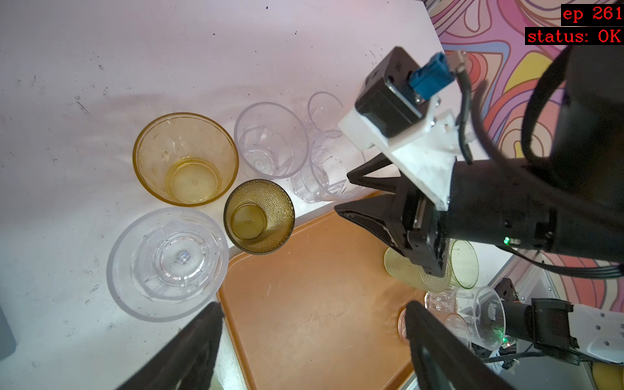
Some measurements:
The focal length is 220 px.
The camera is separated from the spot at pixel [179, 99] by 11.3 inches.
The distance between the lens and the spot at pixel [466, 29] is 24.6 inches.
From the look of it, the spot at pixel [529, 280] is 22.3 inches from the camera.
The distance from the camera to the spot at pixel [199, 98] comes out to 11.8 inches.
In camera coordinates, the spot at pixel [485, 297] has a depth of 13.6 inches.
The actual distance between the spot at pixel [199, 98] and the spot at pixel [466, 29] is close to 29.4 inches.
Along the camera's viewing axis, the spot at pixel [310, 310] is 11.9 inches out.
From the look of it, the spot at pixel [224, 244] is 8.2 inches from the camera.
